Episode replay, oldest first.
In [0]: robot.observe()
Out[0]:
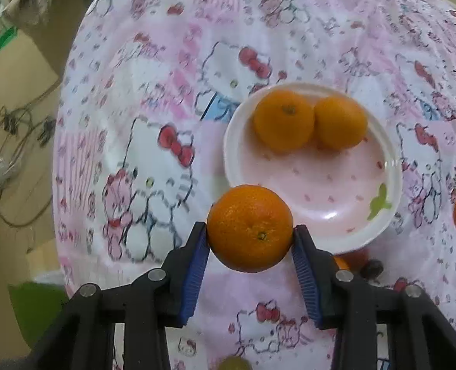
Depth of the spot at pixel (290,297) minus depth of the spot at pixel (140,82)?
-3.8 cm, approximately.
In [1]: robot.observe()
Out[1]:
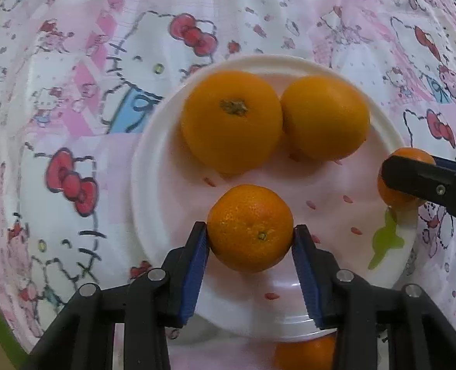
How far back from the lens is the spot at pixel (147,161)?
Around 13.7 cm.
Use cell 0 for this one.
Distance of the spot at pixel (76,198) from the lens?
Roughly 24.3 cm.
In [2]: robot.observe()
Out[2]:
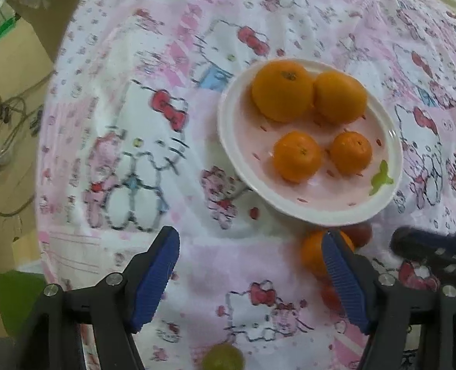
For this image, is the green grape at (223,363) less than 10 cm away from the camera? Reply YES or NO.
NO
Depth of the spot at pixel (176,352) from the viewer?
Approximately 14.7 cm.
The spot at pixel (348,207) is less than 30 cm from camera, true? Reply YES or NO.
YES
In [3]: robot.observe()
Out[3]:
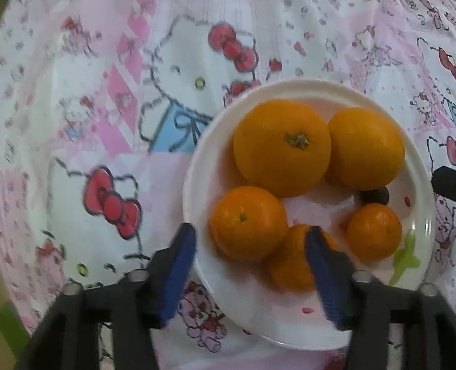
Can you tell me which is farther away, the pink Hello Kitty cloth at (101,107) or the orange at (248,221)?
The pink Hello Kitty cloth is farther.
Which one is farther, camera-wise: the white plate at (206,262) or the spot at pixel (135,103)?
Probably the spot at pixel (135,103).
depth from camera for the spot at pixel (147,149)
15.3 cm or so.
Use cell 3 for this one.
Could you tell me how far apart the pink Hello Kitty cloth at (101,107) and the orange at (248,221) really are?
Best guess: 12.9 cm.
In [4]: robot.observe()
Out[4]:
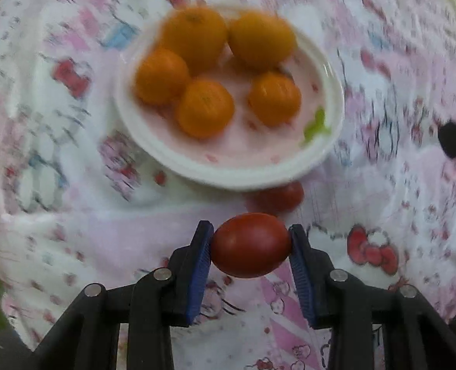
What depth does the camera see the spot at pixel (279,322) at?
That's 15.7 cm.
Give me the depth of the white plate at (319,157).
The white plate at (319,157) sits about 16.8 cm away.
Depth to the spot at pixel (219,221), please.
About 17.5 cm.
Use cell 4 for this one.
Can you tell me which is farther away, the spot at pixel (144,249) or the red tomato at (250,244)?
The spot at pixel (144,249) is further.
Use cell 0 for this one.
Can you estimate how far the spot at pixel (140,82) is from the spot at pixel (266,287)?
approx 24.9 cm
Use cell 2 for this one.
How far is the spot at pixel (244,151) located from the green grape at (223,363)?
~17.4 cm
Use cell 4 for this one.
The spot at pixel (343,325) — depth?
5.4 cm.
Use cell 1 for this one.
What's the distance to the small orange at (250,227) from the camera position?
Roughly 10.6 cm.
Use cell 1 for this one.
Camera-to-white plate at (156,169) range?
The camera is 13.9 cm from the white plate at (156,169).
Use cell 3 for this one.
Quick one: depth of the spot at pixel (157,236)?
It's about 14.4 cm away.
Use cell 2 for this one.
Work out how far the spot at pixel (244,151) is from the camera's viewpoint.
The camera is 21.1 cm from the spot at pixel (244,151).
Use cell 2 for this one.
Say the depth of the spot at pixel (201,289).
It's about 17.0 cm away.
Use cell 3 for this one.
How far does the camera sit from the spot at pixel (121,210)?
About 14.0 cm.
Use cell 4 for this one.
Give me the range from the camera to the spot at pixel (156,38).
Its depth is about 18.0 cm.
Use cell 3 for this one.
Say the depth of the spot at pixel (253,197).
It's about 12.6 cm away.
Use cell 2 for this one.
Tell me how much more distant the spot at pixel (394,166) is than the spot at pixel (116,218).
The gap is 2.8 cm.
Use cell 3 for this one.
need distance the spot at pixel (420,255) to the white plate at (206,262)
Straight line: 16.5 cm.
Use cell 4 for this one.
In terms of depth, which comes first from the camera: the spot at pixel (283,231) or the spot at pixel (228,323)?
The spot at pixel (283,231) is the nearer one.
